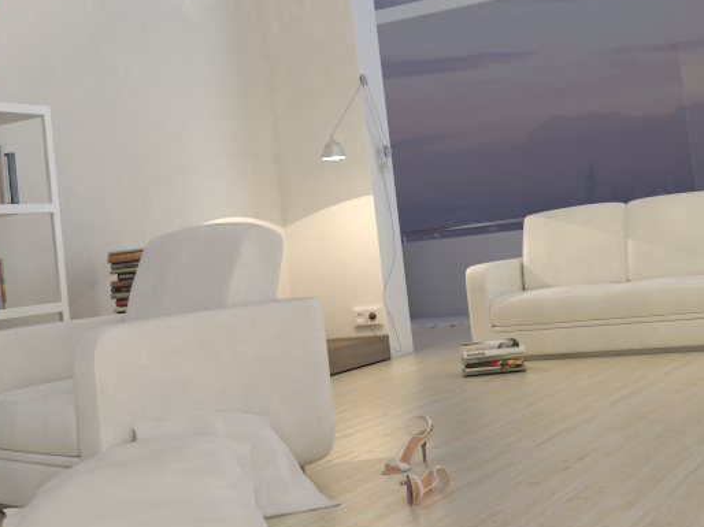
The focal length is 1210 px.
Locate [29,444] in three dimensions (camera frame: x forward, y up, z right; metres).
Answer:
(3.66, -0.54, -0.97)

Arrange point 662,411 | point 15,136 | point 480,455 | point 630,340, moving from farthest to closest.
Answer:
point 630,340 > point 15,136 > point 662,411 > point 480,455

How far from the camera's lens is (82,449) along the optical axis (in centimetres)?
344

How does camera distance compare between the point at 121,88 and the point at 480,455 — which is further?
the point at 121,88

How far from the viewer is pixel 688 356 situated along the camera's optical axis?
6395 mm

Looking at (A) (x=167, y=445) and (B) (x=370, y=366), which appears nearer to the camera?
(A) (x=167, y=445)

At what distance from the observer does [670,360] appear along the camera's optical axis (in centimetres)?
629

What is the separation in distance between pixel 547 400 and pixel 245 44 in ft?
12.7

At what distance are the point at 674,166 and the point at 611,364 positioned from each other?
9.59m

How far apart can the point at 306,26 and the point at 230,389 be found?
195 inches

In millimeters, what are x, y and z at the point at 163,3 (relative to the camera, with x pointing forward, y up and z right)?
(7341, 1600, -1158)

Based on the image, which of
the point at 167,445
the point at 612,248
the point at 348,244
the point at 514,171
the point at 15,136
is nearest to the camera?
the point at 167,445

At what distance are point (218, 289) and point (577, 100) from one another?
468 inches

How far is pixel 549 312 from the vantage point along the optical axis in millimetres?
6919

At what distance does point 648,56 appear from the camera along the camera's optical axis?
1537 cm

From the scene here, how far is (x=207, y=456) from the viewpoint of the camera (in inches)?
131

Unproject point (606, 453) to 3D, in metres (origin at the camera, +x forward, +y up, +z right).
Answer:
(3.89, -0.59, 0.79)

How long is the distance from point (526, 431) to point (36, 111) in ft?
8.89

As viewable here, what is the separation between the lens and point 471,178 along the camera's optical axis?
48.7 feet

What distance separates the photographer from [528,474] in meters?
3.68

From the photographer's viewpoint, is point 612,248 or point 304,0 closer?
point 612,248

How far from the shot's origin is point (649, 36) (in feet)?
50.5

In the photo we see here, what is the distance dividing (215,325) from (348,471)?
743mm
